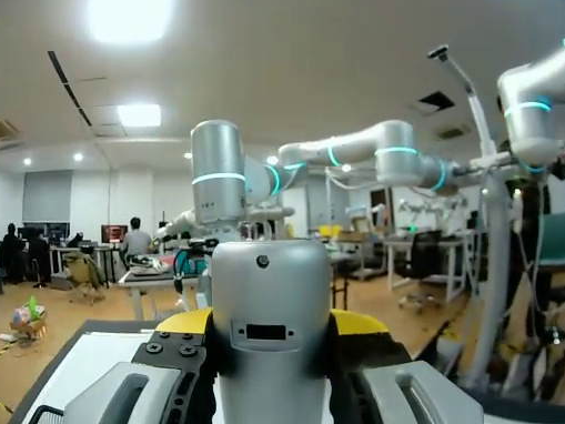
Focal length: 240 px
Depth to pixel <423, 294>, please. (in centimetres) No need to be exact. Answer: Pixel <423, 294> sits about 261 centimetres away.
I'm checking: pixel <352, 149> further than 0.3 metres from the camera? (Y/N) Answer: Y
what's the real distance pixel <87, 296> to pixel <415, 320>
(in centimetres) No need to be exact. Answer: Just about 448 centimetres.
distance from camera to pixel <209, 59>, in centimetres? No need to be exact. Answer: It's 185 centimetres away.
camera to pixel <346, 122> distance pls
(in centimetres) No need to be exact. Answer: Pixel <346, 122> sits about 341 centimetres away.
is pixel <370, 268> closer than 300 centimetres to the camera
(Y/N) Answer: N
